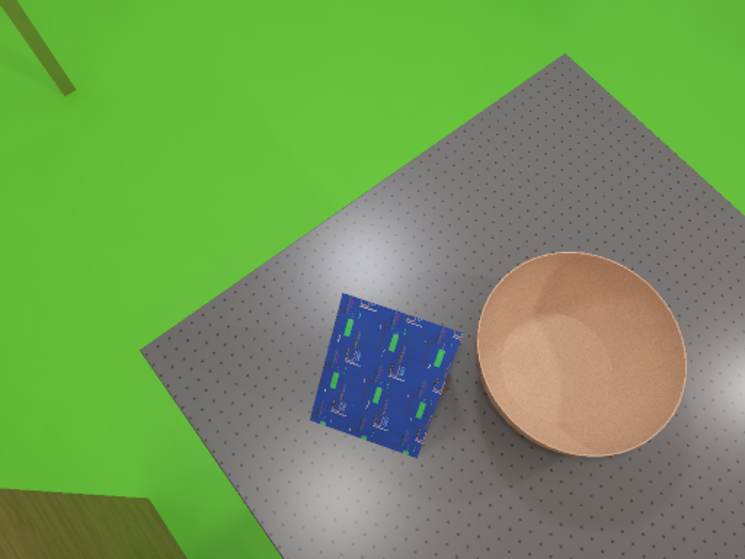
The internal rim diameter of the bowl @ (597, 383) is 24.9 cm.
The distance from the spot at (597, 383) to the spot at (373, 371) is 31.2 cm.
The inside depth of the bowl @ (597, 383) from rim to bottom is 10.2 cm.
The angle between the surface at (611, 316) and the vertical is 38°.
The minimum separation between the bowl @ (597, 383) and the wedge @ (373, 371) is 2.3 cm.
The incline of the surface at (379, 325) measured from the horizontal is 46°.
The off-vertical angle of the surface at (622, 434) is 26°.
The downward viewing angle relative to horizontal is 69°.
